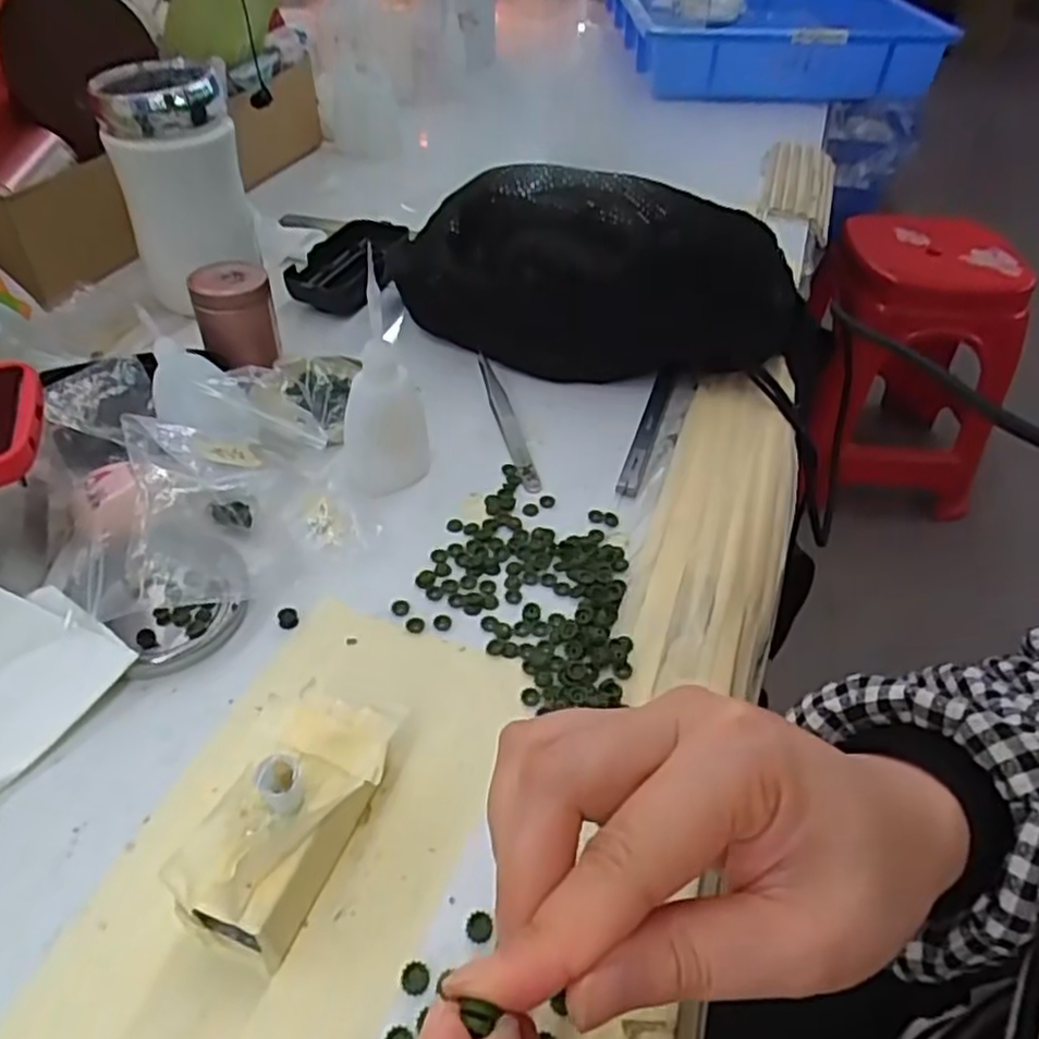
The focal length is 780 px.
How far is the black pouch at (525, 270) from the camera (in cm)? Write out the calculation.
Edge pixels: (286, 273), (828, 340)
Actual size parallel to the image plane: about 34.4 cm
Size in the image = sqrt((828 - 286)^2 + (340 - 273)^2) = 546 px
Distance from the camera = focal length * actual size / size in the image = 780 * 34.4 / 546 = 49.1 cm
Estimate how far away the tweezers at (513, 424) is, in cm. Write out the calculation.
Edge pixels: (480, 353), (536, 493)
Actual size parallel to the image plane: about 8.9 cm
Size in the image = sqrt((536 - 480)^2 + (493 - 353)^2) = 151 px
Distance from the camera = focal length * actual size / size in the image = 780 * 8.9 / 151 = 46.0 cm
